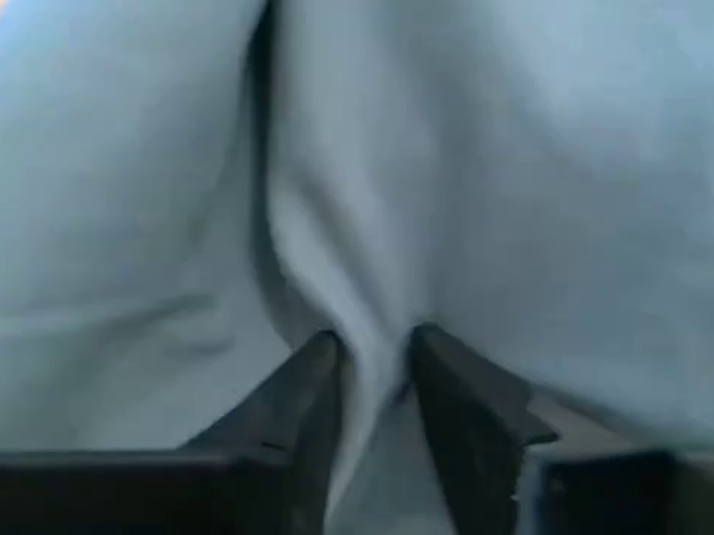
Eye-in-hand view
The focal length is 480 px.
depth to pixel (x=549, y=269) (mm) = 102
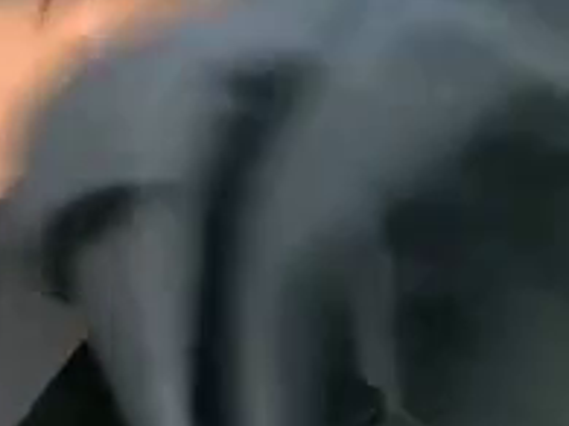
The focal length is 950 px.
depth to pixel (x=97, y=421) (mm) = 71
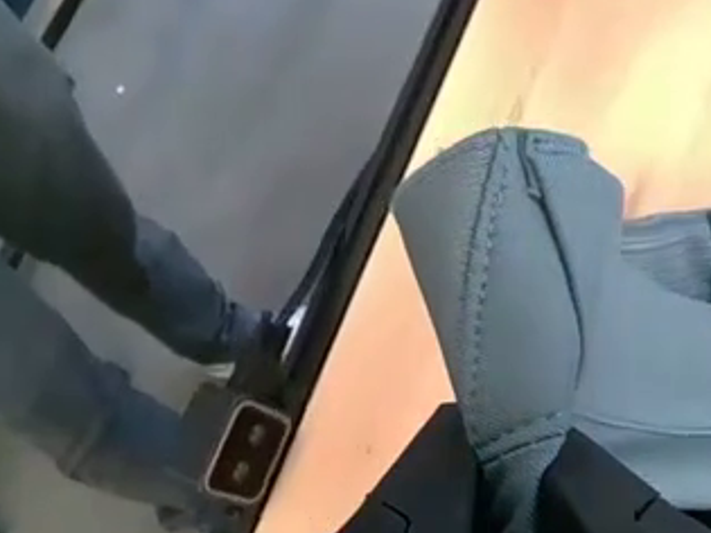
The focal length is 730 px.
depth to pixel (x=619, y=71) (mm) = 375
